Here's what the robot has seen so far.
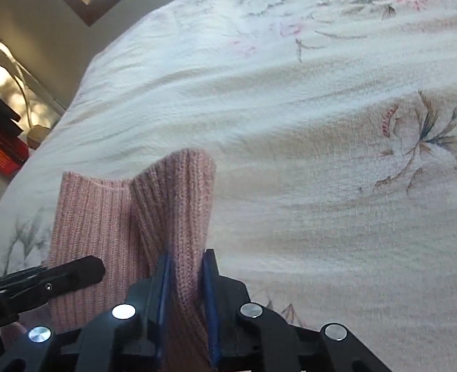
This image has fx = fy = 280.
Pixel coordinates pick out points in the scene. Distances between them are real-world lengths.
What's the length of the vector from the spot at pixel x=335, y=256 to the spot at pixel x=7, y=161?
Looks like 221.4 cm.
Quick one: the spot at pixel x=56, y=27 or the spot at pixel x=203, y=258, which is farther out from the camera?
The spot at pixel x=56, y=27 sits farther back.
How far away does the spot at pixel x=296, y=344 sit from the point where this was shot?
Its depth is about 6.4 cm.
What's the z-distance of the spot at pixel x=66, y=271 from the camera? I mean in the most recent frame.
It's roughly 14.1 cm from the lens.
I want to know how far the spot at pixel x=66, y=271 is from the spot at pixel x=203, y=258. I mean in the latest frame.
I get 9.0 cm.
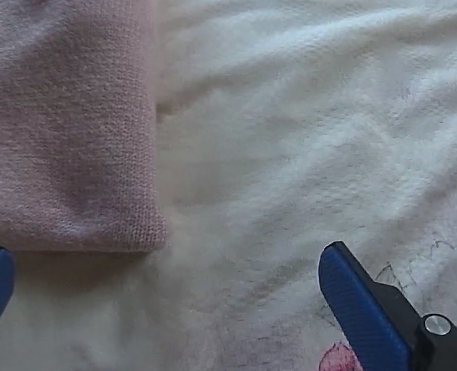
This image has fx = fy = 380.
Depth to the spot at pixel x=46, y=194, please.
Somewhere near 17.5 cm.
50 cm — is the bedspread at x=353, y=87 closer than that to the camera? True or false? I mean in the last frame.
true
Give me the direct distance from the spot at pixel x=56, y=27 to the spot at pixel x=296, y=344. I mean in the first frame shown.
~231.0 cm
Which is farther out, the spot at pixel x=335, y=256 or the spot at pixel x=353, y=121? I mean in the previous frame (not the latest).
The spot at pixel x=353, y=121.
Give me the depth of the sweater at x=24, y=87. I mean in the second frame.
Somewhere near 17.8 cm.
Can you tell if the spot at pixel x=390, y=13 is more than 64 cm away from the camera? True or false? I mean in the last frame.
false
